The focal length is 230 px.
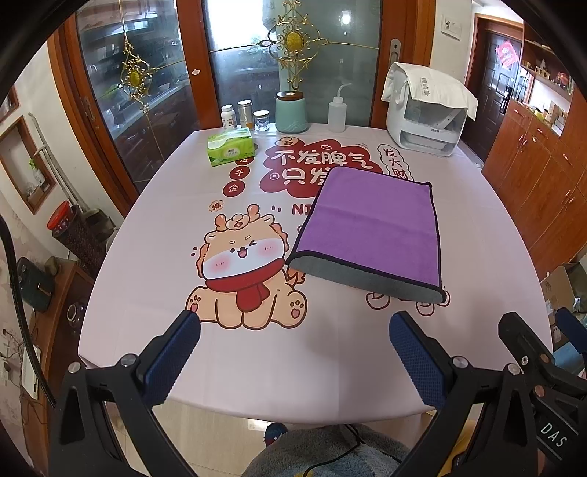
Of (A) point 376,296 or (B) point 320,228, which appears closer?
(A) point 376,296

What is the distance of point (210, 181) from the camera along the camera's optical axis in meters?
0.562

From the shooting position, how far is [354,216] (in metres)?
0.462

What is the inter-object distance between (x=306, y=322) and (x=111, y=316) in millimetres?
396

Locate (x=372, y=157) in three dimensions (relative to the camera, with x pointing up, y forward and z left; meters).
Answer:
(0.277, 0.615, -0.244)

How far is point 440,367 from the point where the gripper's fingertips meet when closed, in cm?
8.9

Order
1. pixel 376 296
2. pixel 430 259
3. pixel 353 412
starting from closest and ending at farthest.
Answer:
pixel 353 412
pixel 376 296
pixel 430 259

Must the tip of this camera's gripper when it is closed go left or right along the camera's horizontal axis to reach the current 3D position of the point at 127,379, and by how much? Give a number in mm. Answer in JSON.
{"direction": "left", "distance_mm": 57}

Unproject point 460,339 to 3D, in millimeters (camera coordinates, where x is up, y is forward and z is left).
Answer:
(-163, 298, -303)

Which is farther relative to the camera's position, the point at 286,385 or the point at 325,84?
the point at 325,84

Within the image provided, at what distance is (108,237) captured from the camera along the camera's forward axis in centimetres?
124.4

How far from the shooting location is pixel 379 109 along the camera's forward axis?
69.8 cm

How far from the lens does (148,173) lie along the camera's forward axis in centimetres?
104.7

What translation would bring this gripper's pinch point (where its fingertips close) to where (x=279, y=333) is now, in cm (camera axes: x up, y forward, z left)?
(-9.6, 20.2, 1.9)

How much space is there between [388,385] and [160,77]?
3.987 ft

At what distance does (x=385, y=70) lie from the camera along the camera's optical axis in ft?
1.858

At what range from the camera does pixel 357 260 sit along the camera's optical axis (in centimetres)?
40.0

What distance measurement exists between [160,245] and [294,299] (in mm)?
318

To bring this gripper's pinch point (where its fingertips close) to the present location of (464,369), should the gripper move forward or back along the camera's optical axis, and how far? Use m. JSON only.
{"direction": "back", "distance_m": 0.074}

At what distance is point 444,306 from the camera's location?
338mm

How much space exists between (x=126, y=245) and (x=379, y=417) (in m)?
0.627

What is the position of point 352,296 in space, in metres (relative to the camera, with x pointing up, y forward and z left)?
(-0.080, 0.364, -0.101)

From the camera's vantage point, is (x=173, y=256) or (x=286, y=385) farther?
(x=173, y=256)

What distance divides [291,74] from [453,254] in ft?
2.504

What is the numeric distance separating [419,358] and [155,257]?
492mm

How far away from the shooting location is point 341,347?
0.315 metres

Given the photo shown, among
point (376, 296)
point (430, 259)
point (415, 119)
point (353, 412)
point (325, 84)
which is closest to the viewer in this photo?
point (353, 412)
